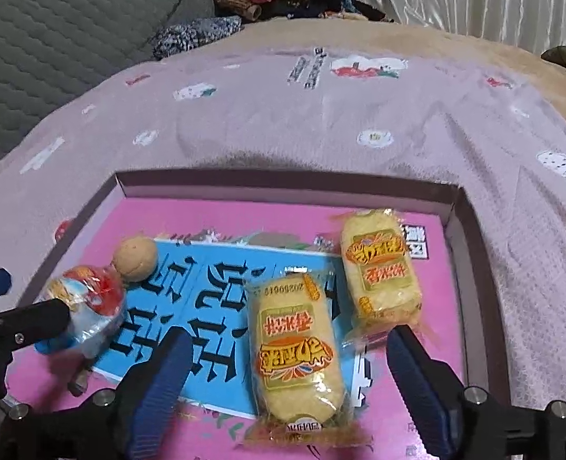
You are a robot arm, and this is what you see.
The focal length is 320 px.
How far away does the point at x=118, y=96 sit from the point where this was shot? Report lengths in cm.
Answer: 52.9 cm
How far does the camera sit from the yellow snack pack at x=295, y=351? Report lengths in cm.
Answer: 14.0 cm
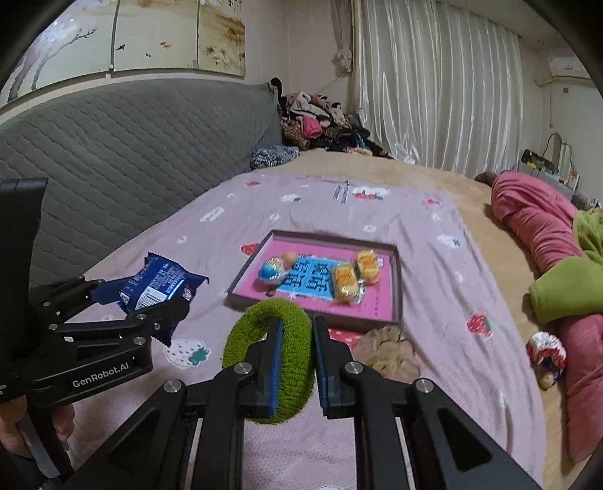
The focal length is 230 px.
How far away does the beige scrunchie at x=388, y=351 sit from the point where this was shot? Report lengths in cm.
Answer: 27.3 cm
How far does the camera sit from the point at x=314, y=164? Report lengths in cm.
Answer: 125.0 cm
